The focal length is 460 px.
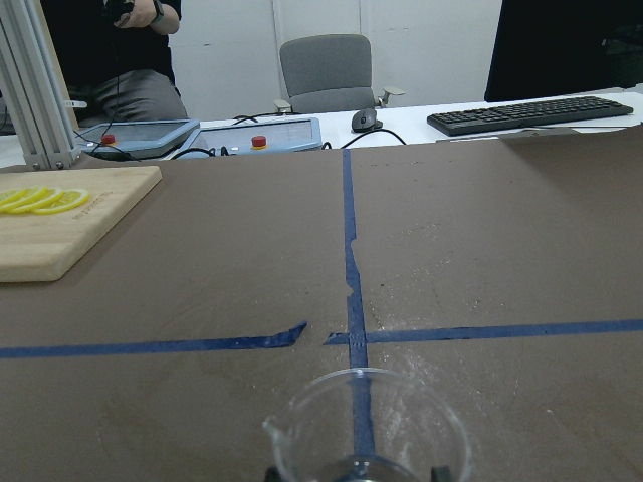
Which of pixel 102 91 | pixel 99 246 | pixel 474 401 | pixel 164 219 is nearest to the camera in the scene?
pixel 474 401

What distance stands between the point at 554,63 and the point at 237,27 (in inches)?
77.75

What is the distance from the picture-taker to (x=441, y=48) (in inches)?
92.77

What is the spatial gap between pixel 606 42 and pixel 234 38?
2.00m

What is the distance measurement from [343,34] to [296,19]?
10.92 inches

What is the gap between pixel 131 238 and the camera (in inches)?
17.24

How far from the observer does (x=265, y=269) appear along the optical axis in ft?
1.22

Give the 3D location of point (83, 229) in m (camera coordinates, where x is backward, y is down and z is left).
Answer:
(-0.421, -0.009, 0.217)

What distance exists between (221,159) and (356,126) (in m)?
0.54

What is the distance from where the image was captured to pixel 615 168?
51.0 centimetres

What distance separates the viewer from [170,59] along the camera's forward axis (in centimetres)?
166.8

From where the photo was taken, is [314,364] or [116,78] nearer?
[314,364]

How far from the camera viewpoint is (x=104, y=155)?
1011mm

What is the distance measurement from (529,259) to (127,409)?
0.969 ft

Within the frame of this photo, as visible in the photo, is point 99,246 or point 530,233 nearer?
point 530,233

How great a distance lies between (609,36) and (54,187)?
77.0 centimetres

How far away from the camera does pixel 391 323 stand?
0.983 ft

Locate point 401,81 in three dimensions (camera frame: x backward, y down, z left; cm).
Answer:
(-242.8, -82.4, -41.1)

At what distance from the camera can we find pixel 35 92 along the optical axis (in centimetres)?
58.2

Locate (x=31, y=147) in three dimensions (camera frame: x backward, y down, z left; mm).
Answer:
(-614, -122, 386)

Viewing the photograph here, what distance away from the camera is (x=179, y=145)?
1089 mm

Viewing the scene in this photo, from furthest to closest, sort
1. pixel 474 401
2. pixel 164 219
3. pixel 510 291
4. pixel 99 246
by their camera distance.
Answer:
pixel 164 219 → pixel 99 246 → pixel 510 291 → pixel 474 401

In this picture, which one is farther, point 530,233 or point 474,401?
point 530,233
